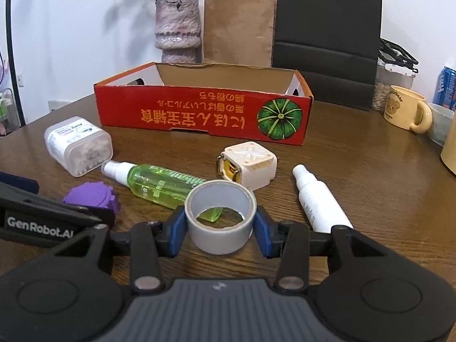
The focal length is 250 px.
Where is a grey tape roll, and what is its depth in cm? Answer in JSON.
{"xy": [211, 194], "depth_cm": 15.5}
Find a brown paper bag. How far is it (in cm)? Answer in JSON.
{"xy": [238, 20], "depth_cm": 57.9}
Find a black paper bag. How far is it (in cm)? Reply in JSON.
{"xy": [328, 14], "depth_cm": 45.5}
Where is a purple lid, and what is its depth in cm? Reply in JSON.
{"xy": [92, 194], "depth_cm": 19.3}
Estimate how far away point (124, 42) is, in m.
0.80
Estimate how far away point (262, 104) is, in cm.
30.9
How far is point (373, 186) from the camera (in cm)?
24.6
